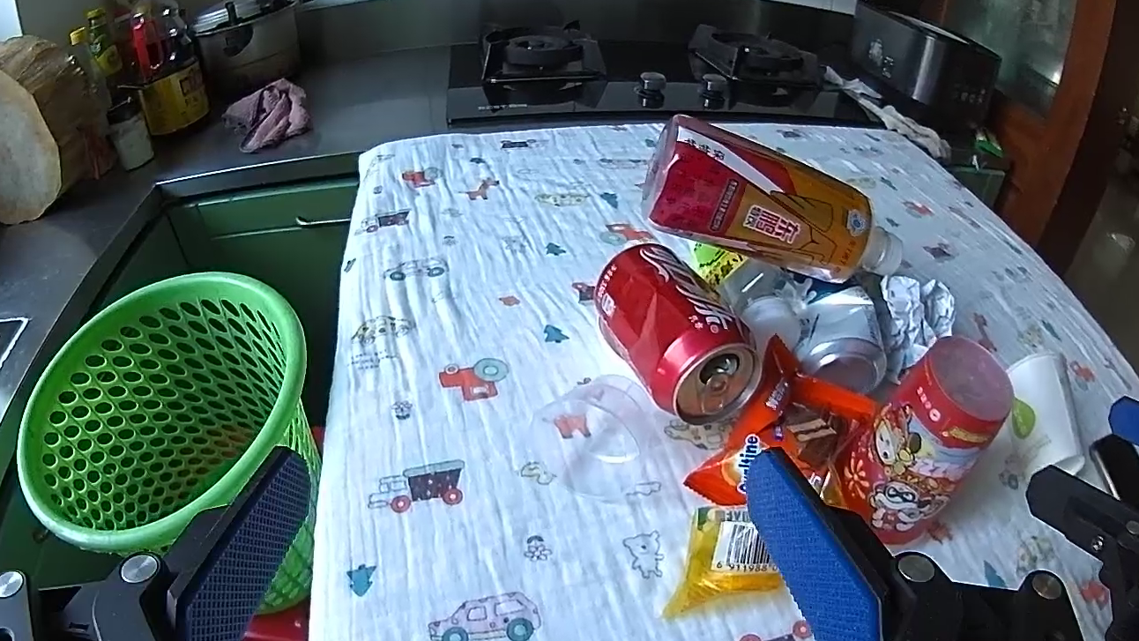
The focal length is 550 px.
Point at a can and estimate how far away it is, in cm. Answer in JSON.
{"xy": [688, 347], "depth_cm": 26.3}
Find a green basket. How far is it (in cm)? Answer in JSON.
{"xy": [173, 391], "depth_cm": 46.2}
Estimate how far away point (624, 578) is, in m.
0.251
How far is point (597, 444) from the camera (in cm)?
31.6
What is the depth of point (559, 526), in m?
0.276
